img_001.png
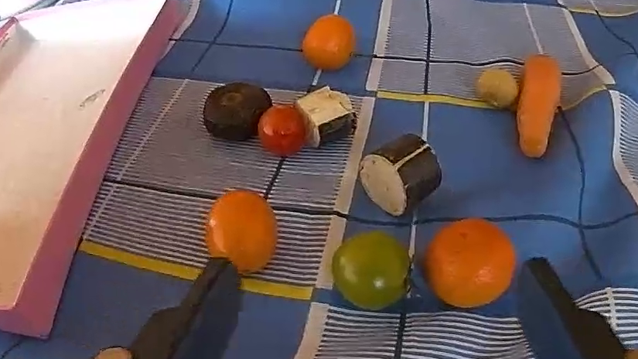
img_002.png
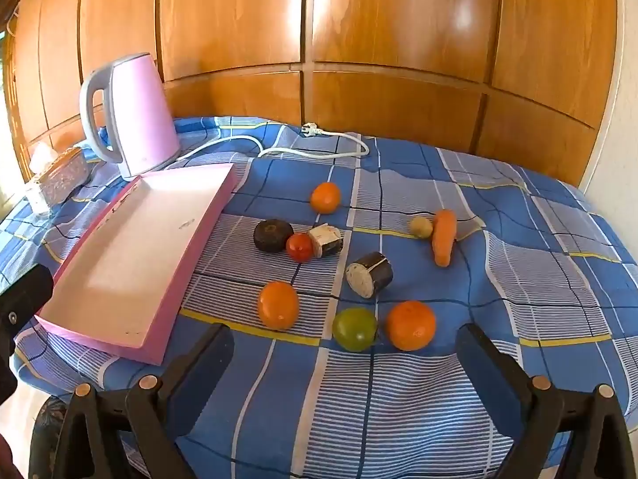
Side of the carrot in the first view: right.
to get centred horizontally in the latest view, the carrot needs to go left.
